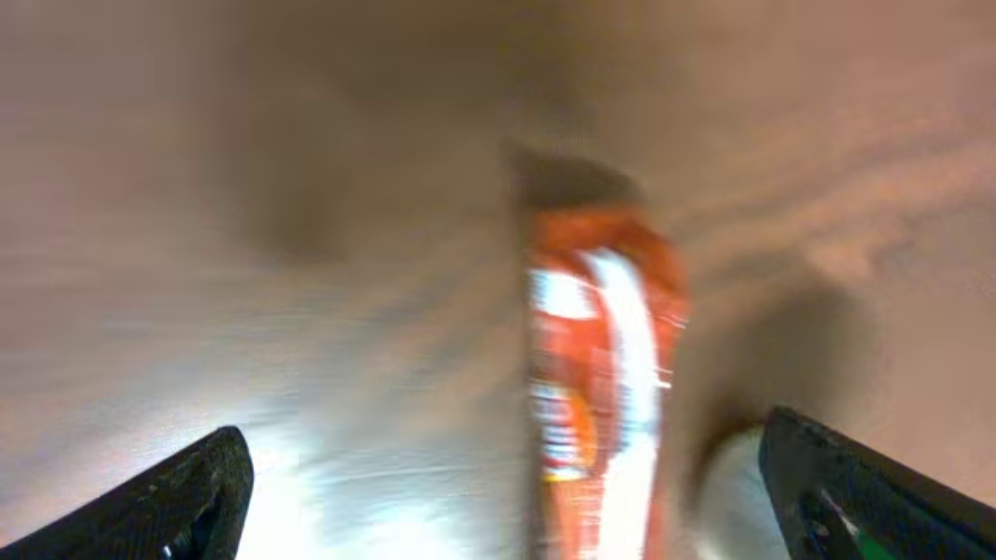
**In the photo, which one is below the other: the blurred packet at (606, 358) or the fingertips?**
The fingertips

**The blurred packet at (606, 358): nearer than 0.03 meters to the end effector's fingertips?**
No

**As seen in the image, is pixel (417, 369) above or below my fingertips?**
Above

